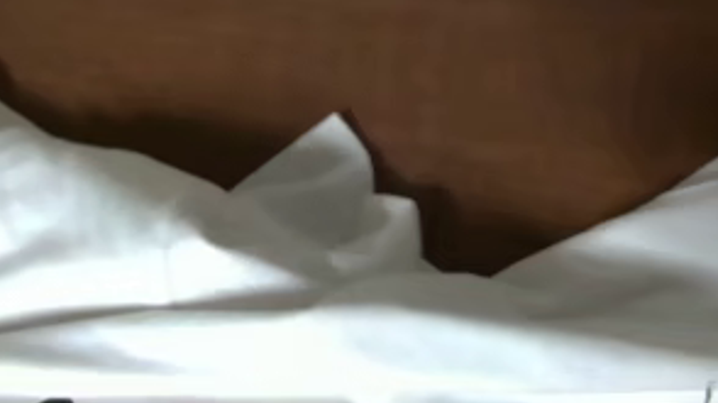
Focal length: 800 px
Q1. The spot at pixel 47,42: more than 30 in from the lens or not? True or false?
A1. False.

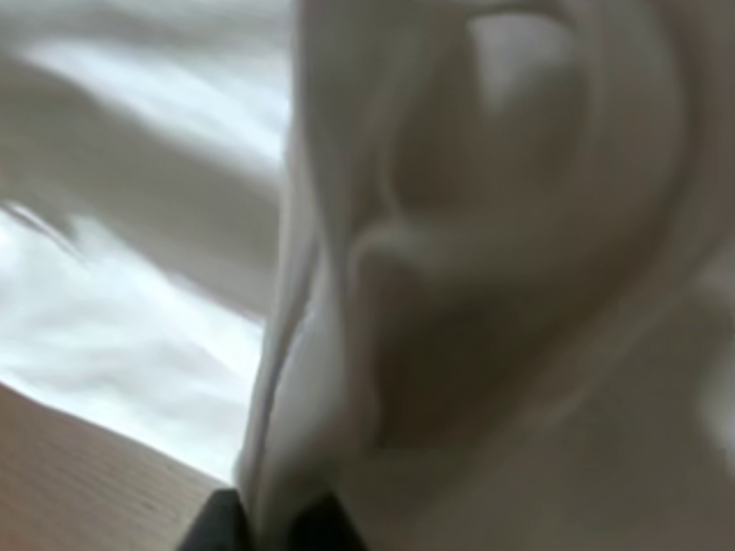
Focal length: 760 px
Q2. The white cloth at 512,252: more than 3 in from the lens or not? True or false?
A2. True.

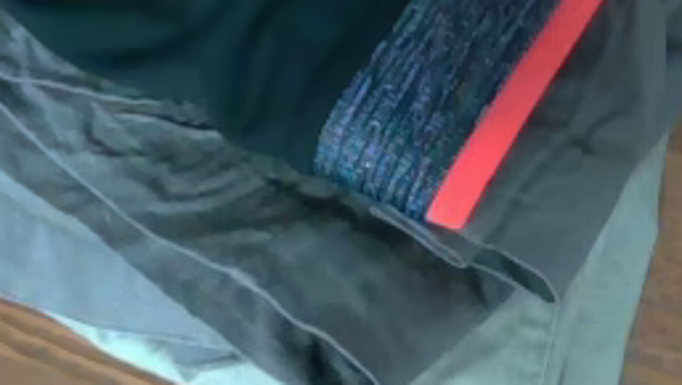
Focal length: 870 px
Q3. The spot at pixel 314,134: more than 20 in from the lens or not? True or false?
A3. False.

